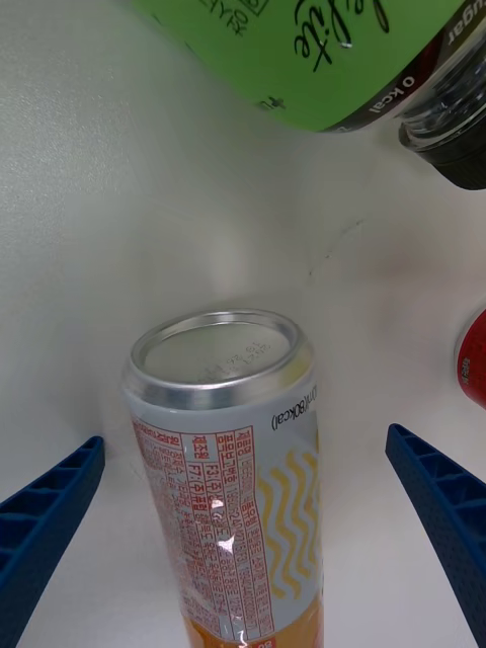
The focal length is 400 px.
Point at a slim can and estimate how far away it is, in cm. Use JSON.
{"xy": [230, 476], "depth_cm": 9.3}
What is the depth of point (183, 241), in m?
0.12
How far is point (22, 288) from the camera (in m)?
0.12
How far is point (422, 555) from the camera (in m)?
0.22
